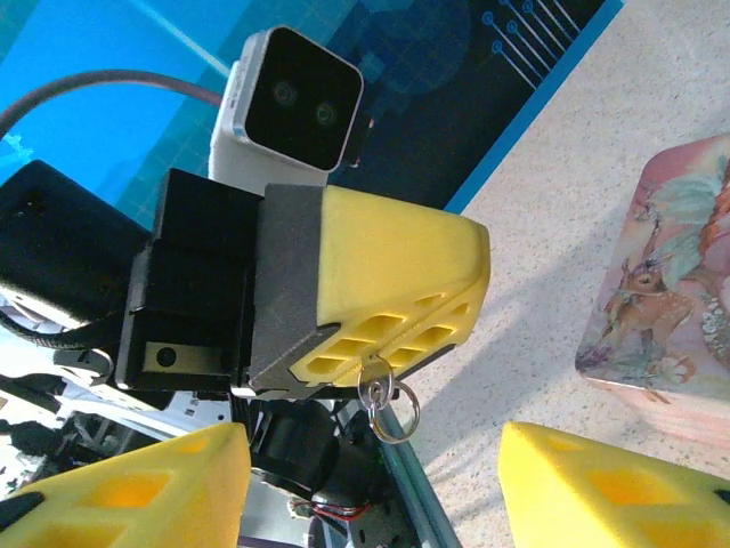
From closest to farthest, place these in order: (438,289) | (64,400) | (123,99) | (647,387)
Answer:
(438,289) → (647,387) → (64,400) → (123,99)

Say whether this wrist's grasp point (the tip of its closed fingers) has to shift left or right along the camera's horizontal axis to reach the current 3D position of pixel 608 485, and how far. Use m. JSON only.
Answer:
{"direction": "right", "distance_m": 0.038}

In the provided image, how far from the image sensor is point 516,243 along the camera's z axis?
53.2cm

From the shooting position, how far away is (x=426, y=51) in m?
0.675

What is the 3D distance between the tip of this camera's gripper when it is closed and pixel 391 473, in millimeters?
420

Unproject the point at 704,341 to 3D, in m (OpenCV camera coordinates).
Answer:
(0.170, 0.032, 0.223)

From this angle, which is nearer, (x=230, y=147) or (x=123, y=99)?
(x=230, y=147)

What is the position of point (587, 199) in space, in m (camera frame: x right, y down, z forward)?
(0.237, -0.085, 0.476)

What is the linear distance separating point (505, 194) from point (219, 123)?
508 millimetres

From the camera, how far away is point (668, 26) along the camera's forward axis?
0.530 m

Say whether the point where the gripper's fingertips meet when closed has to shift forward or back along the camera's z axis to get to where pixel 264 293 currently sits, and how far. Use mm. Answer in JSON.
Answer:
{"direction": "forward", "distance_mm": 33}

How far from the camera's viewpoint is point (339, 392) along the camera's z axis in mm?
157

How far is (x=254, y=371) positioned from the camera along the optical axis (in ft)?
0.394

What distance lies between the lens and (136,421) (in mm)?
416

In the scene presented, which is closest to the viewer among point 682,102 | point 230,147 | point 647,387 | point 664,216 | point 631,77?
point 230,147

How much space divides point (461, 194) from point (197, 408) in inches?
20.40

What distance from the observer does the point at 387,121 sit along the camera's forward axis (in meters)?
0.696

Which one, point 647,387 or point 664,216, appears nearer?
point 647,387

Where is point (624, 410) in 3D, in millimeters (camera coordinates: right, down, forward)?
(188, 96, 323)

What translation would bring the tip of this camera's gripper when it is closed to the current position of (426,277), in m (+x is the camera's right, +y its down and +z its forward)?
(0.012, -0.035, 0.007)

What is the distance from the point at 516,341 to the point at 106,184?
22.14 inches

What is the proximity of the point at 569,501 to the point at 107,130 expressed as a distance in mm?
678

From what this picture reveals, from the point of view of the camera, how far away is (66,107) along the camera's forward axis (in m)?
0.563

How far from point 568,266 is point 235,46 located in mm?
503

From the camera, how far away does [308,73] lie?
16.3 cm

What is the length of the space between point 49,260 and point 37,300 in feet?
0.061

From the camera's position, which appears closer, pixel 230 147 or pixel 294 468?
pixel 230 147
